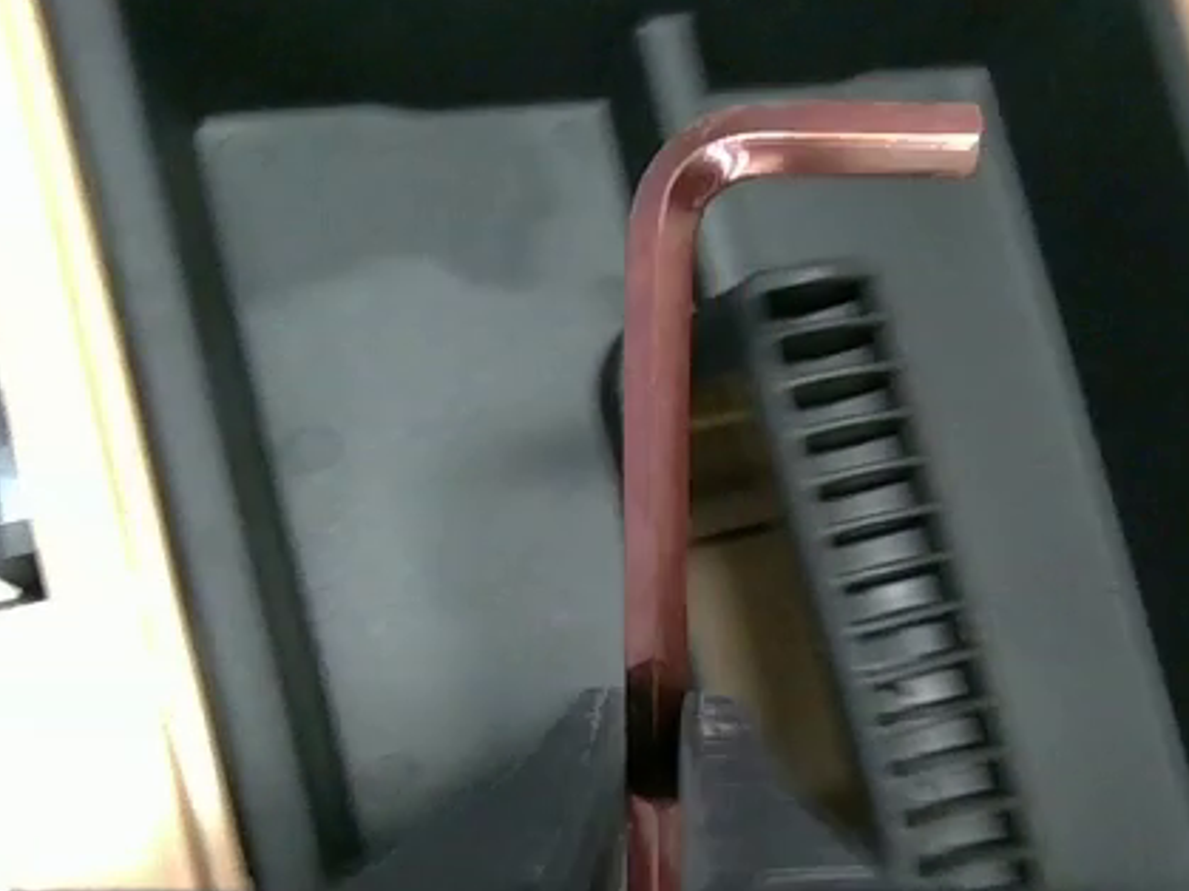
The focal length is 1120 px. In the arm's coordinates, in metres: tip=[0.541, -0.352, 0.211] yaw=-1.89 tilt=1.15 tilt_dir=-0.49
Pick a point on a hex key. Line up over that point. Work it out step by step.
Hex key: pixel (767, 140)
Spot straight below the gripper: (632, 724)
Offset right in the picture ≈ -0.006 m, after correcting for the viewing angle (in raw pixels, the point is right of the landing spot)
Offset up in the picture ≈ 0.053 m
Picture right, in the arm's axes = (cos(yaw), sin(yaw)) = (cos(-1.89), sin(-1.89)) = (-0.314, -0.949)
Picture up, in the arm's axes = (-sin(yaw), cos(yaw)) = (0.949, -0.314)
Move = offset right · picture right + offset up · picture up = -0.006 · (-0.314, -0.949) + 0.053 · (0.949, -0.314) = (0.052, -0.011) m
New position = tip + move = (0.541, -0.352) + (0.052, -0.011) = (0.593, -0.363) m
Length of the move = √(0.052² + (-0.011)²) = 0.053 m
Lined up already (within 0.02 m)? 0.053 ≥ 0.02, so no
